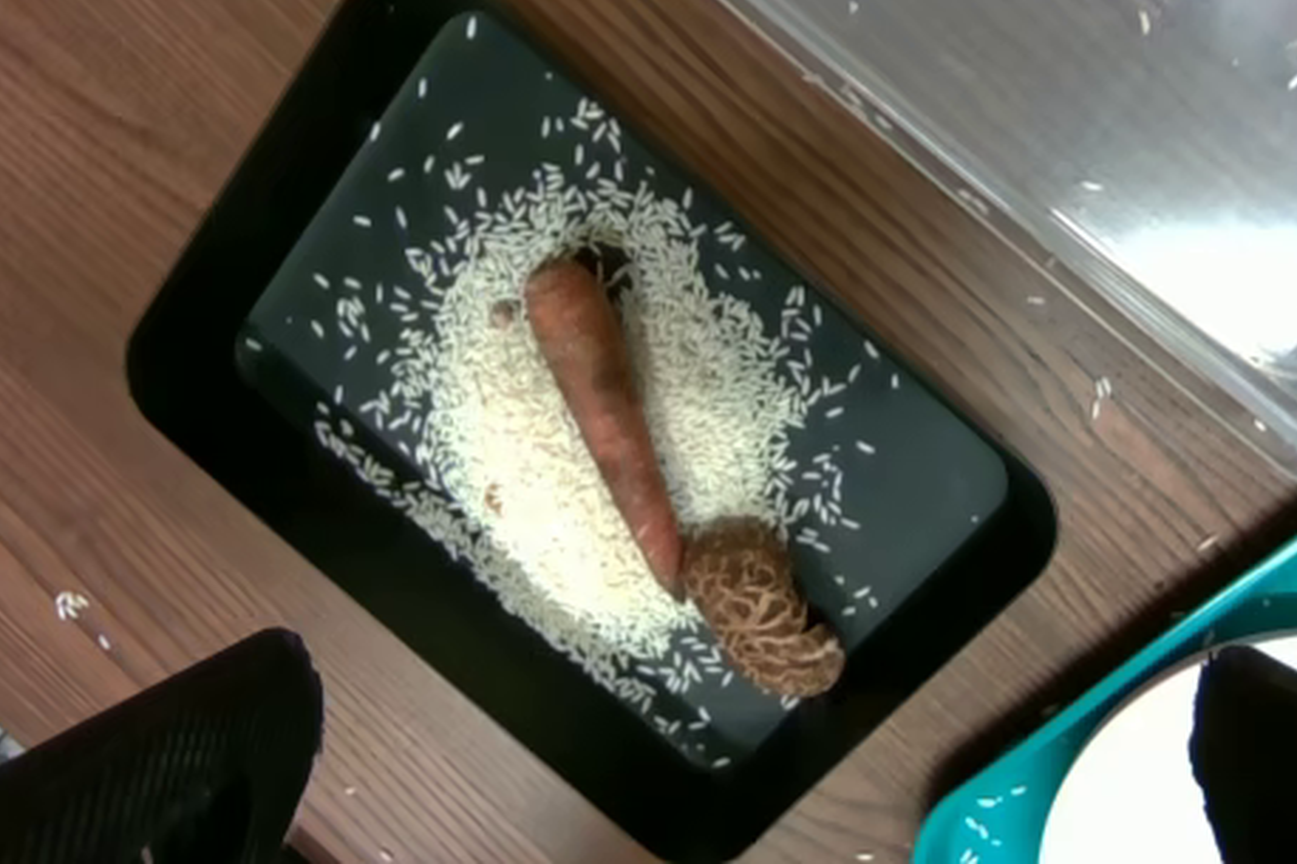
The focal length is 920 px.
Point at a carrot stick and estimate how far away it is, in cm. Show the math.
Location: (570, 310)
Endpoints: (549, 263), (678, 565)
Size in pixels = sqrt((678 - 549)**2 + (565 - 263)**2) = 328 px
True size ~ 11.2 cm
Distance = focal length * true size / size in pixels = 920 * 11.2 / 328 = 31.4 cm
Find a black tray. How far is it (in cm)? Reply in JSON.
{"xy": [236, 378], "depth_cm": 34.6}
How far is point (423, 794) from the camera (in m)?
0.37
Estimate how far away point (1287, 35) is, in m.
0.27
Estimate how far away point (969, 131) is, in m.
0.29
